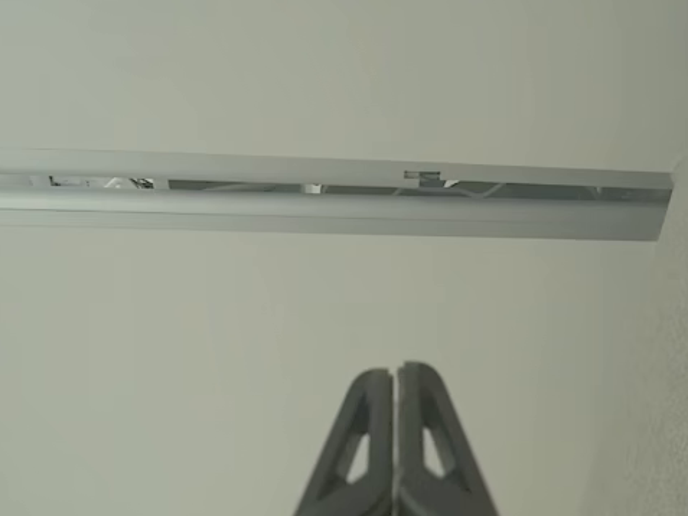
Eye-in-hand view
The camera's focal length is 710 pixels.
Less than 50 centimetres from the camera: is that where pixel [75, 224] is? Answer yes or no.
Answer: no
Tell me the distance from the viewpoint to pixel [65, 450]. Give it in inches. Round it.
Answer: 36 inches
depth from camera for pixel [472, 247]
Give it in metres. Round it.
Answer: 0.73 metres
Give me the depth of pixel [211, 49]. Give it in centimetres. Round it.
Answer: 65 centimetres
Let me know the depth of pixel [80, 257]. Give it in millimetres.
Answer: 764 millimetres
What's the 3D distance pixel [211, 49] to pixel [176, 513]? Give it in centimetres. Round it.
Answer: 65 centimetres
